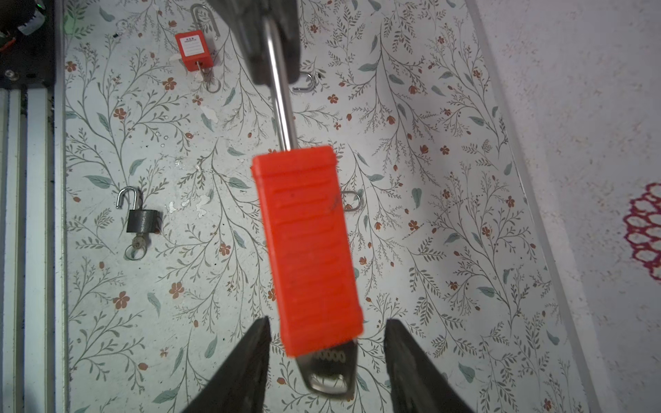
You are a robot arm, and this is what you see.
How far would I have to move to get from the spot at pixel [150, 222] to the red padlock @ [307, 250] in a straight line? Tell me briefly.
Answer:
Somewhere around 0.335 m.
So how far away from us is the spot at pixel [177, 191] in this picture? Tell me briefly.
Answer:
About 0.324 m.
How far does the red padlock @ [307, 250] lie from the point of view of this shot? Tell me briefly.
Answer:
Estimated at 0.054 m.
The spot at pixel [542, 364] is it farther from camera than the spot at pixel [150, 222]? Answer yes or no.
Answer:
Yes
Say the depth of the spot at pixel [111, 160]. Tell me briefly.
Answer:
Somewhere near 0.316 m.
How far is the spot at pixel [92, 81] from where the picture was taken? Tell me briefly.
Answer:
Close to 0.330 m.
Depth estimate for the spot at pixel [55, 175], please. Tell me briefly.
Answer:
About 0.302 m from the camera.
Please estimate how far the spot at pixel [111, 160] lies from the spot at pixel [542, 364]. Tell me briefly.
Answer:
0.709 m or so.
